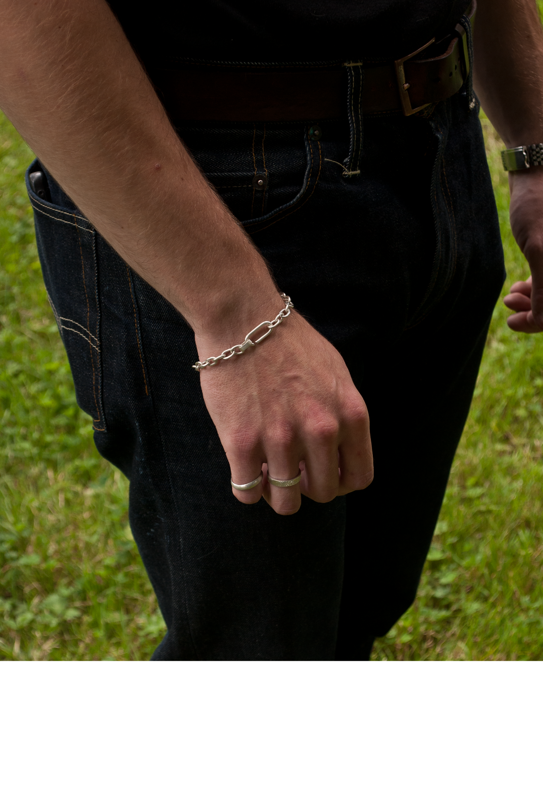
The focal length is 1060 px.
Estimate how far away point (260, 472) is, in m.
0.638
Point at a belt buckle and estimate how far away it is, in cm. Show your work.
Position in the image: (406, 84)
Opposite edges: (405, 114), (413, 51)
Size in the image = sqrt((413 - 405)^2 + (114 - 51)^2) = 64 px
True size ≈ 4.1 cm
Distance = focal length * true size / size in the image = 1060 * 4.1 / 64 = 67.9 cm
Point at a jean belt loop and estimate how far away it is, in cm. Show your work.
Position in the image: (355, 118)
Opposite edges: (351, 176), (355, 62)
Size in the image = sqrt((355 - 351)^2 + (176 - 62)^2) = 114 px
True size ≈ 7.3 cm
Distance = focal length * true size / size in the image = 1060 * 7.3 / 114 = 67.9 cm
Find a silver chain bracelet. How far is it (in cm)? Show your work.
Position in the image: (247, 337)
Opposite edges: (196, 371), (293, 305)
Size in the image = sqrt((293 - 196)^2 + (371 - 305)^2) = 117 px
True size ≈ 6.8 cm
Distance = focal length * true size / size in the image = 1060 * 6.8 / 117 = 61.6 cm
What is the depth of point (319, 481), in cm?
64.6
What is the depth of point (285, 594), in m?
0.732
